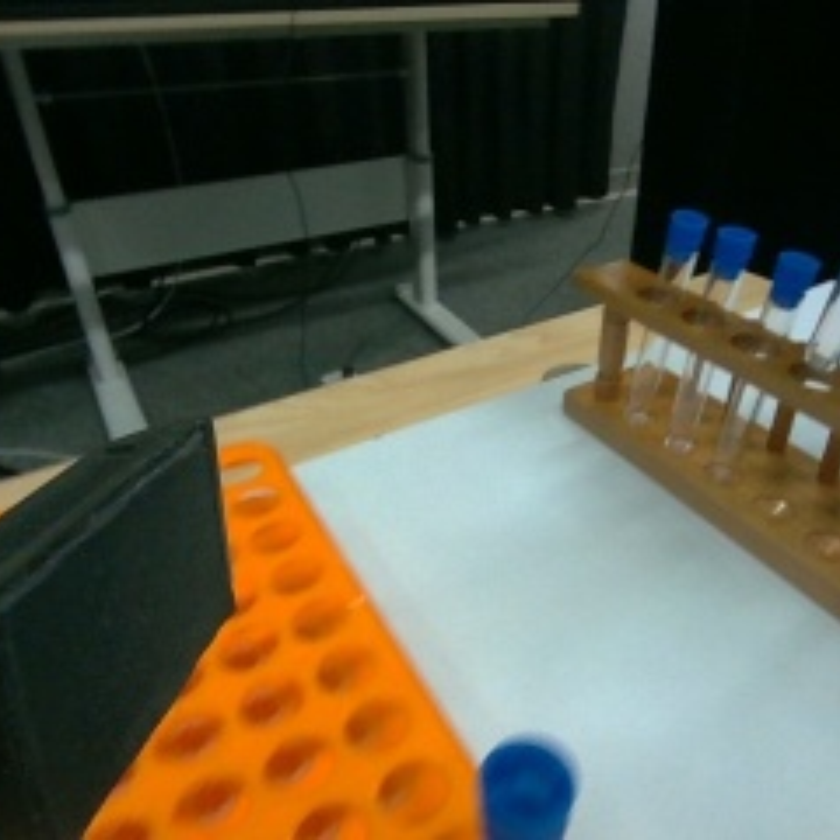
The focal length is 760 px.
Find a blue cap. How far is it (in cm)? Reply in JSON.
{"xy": [530, 789], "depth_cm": 12.4}
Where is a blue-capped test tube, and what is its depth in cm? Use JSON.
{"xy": [687, 222], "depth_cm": 34.0}
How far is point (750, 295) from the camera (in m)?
0.616
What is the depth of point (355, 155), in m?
2.122
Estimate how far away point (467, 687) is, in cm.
27.8
